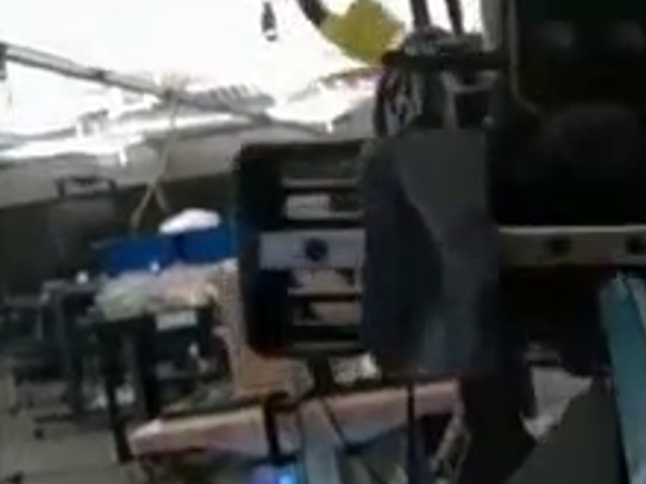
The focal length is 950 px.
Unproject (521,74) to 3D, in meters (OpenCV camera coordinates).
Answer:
(0.053, -0.045, 0.253)

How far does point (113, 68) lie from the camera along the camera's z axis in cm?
553.1

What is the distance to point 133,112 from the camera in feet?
18.272

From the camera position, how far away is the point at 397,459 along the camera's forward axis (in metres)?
2.344

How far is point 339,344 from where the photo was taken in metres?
0.264

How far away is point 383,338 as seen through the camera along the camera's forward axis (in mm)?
226

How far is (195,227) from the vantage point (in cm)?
500.0

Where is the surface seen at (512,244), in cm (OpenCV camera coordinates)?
(4.8, 0.1, 23.8)

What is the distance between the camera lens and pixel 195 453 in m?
2.271

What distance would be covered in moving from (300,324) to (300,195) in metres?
0.034

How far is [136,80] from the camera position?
5532 mm

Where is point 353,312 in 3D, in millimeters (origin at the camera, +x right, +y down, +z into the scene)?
(9, 19, 261)

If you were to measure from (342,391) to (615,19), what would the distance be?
2.019 m

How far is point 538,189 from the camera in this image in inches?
9.72
